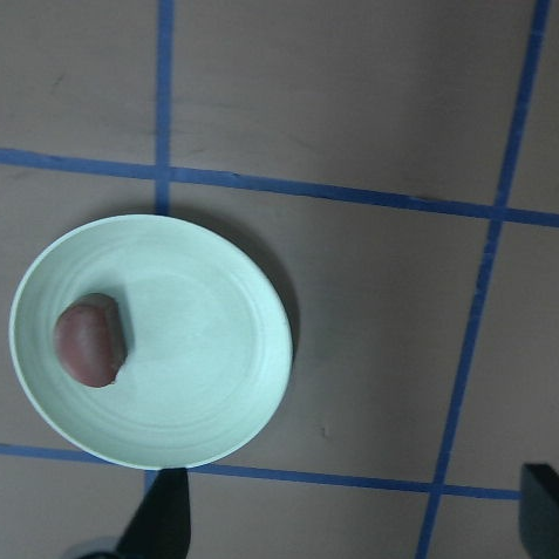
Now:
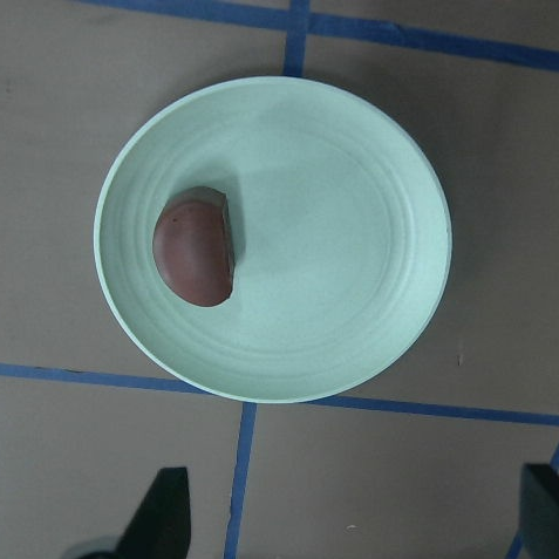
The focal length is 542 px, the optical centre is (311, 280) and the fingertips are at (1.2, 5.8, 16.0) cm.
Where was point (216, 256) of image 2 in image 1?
[100, 347]
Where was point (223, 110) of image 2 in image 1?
[109, 237]
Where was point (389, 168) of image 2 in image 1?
[240, 276]
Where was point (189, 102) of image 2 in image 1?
[77, 233]
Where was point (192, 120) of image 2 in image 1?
[86, 244]
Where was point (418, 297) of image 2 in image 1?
[275, 377]
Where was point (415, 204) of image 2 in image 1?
[263, 304]
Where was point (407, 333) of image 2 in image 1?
[268, 407]
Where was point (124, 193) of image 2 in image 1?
[36, 299]
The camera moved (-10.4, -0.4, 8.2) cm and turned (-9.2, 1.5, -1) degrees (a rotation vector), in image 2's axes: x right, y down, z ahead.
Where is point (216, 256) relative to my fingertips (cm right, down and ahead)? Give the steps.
Same point in image 1: (100, 347)
Lens distortion: small
With the camera's turn undone = (100, 347) rotated by (9.2, -1.5, 1) degrees = (84, 256)
Shift in x = 84 - 216 = -132 px
Pixels from centre = 84 - 311 = -227 px
Depth = (focal length * move right - pixels from centre * move ahead) / shift = (542 * (-10.4) - (-227) * 8.2) / (-132) = (-5636.8 - (-1861.4)) / (-132) = -3775.4 / (-132) = 28.6 cm
Right of the camera = (x - centre x) * depth / focal length = (216 - 311) * 28.6 / 542 = -5.0 cm
Down from the camera = (y - centre y) * depth / focal length = (256 - 280) * 28.6 / 542 = -1.3 cm
Offset = (right, down, depth) - fingertips = (-5.0, -1.3, 28.6) - (1.2, 5.8, 16.0) = (-6.2, -7.1, 12.6) cm
Would closing now pinch that exact spot? no
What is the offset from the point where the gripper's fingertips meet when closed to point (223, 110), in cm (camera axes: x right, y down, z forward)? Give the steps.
Same point in image 1: (109, 237)
Lens distortion: small
With the camera's turn undone = (109, 237) rotated by (9.2, -1.5, 1) degrees = (89, 143)
Shift in x = 89 - 223 = -134 px
Pixels from centre = 89 - 311 = -222 px
Depth = (focal length * move right - pixels from centre * move ahead) / shift = (542 * (-10.4) - (-222) * 8.2) / (-134) = (-5636.8 - (-1820.4)) / (-134) = -3816.4 / (-134) = 28.5 cm
Right of the camera = (x - centre x) * depth / focal length = (223 - 311) * 28.5 / 542 = -4.6 cm
Down from the camera = (y - centre y) * depth / focal length = (110 - 280) * 28.5 / 542 = -8.9 cm
Offset = (right, down, depth) - fingertips = (-4.6, -8.9, 28.5) - (1.2, 5.8, 16.0) = (-5.8, -14.7, 12.5) cm
Would closing now pinch that exact spot? no
